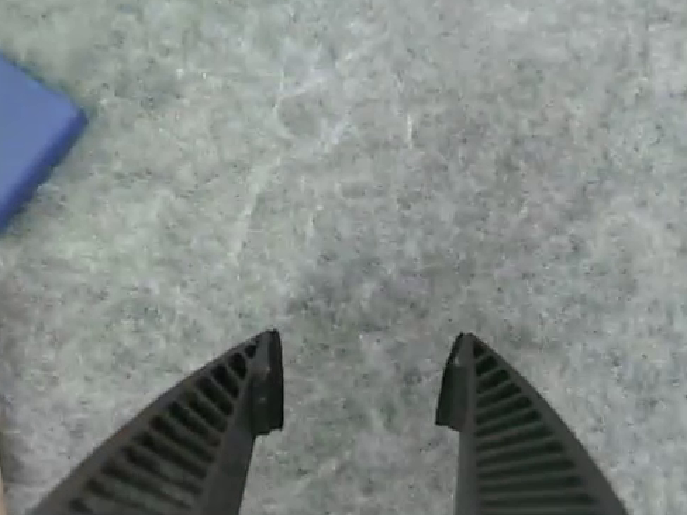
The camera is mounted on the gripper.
Question: Is the dark blue triangle near (x=0, y=125) farther from the camera than the surface at (x=539, y=431)?
Answer: Yes.

Question: Let me know the depth of the surface at (x=190, y=30). Report lengths in inches.
Answer: 7.5 inches.

Question: What's the range from the camera to the surface at (x=568, y=92) (inches)?
Answer: 8.0 inches.

Question: Which of these two is further from the camera: the surface at (x=496, y=41), the surface at (x=287, y=372)?
Answer: The surface at (x=496, y=41).

Question: I'm checking: the surface at (x=394, y=494) further than 16 inches from the camera?
Answer: No.

Question: Estimate the distance that separates the surface at (x=568, y=92) and the surface at (x=287, y=372). Report lengths in inches.
Answer: 4.8 inches.

Question: What distance separates the surface at (x=614, y=473) from the camera (inches)?
Answer: 7.1 inches.

